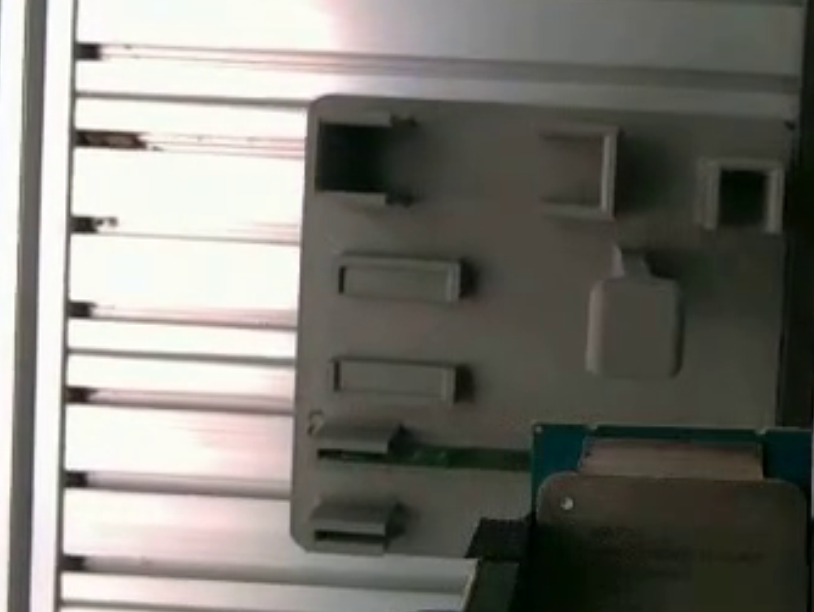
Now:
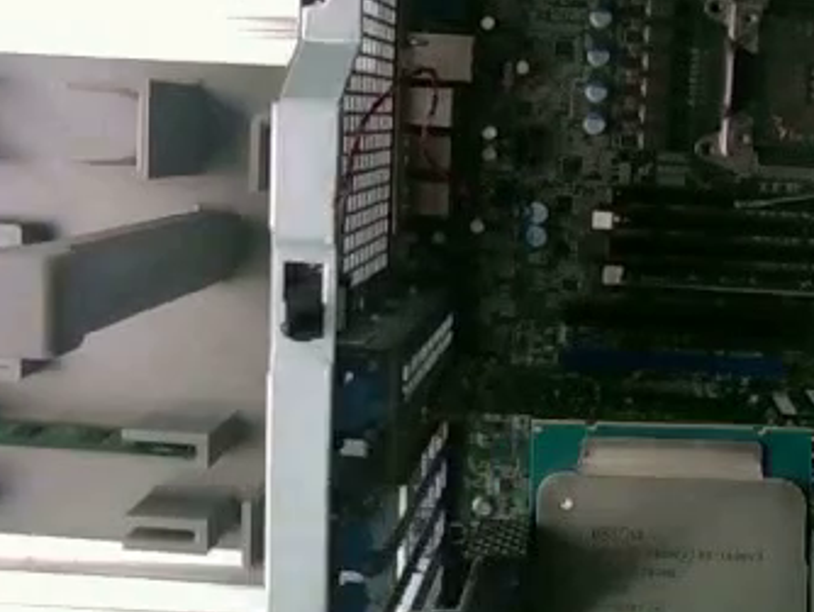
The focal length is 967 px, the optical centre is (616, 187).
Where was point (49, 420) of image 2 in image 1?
[470, 446]
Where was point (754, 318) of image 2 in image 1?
out of view
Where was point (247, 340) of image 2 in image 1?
hidden
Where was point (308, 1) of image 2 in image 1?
out of view
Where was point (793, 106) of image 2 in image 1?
out of view
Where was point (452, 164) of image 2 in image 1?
out of view
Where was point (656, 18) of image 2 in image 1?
out of view
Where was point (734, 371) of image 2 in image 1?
out of view
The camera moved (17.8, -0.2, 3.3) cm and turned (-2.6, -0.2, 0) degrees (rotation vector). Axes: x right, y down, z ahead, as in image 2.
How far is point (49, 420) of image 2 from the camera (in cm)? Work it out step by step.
Match in image 1: (470, 446)
Lens distortion: small
With the camera's turn undone = (470, 446) rotated by (2.6, 0.2, 0) degrees = (475, 399)
Disparity in x = 475 - 49 = 426 px
Pixels from centre = 475 - 616 = -141 px
Depth = (focal length × move right - pixels from centre × move ahead) / disparity = (967 × 17.8 - (-141) × 3.3) / 426 = (17212.6 - (-465.3)) / 426 = 17677.9 / 426 = 41.5 cm
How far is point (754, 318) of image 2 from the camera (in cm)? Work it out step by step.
Match in image 1: out of view, so can't triangulate
Depth by eye ≈ 38.8 cm
